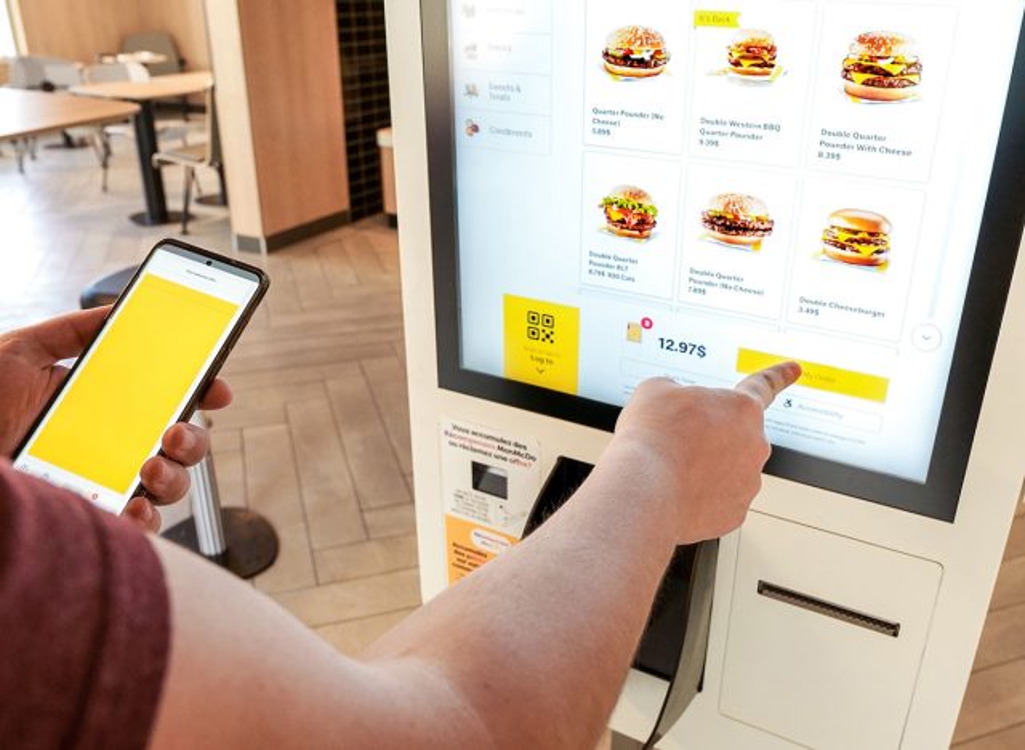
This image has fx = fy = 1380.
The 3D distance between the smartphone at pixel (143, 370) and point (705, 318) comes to 0.276 m.
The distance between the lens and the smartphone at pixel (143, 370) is 0.680 m.
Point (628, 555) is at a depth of 0.486 m.
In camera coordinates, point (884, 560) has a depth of 0.616 m.
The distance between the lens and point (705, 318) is 0.622 m.
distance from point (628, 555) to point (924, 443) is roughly 0.168 m
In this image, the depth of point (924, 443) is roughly 0.583 m.
